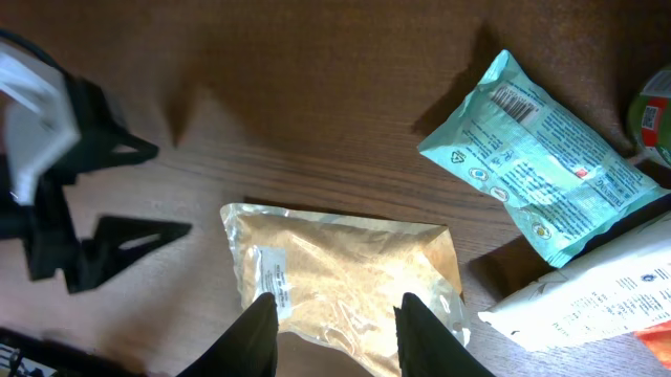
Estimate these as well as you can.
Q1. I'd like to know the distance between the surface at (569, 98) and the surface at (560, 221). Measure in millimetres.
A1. 81

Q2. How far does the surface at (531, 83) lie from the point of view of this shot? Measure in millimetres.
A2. 204

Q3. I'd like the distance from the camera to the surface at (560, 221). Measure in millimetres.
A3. 209

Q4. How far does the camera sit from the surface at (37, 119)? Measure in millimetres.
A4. 192

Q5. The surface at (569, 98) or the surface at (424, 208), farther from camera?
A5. surface at (424, 208)

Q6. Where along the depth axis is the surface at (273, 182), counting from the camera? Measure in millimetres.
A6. 310

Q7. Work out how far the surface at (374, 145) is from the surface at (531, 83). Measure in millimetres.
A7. 113

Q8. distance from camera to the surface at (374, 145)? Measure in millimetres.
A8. 270

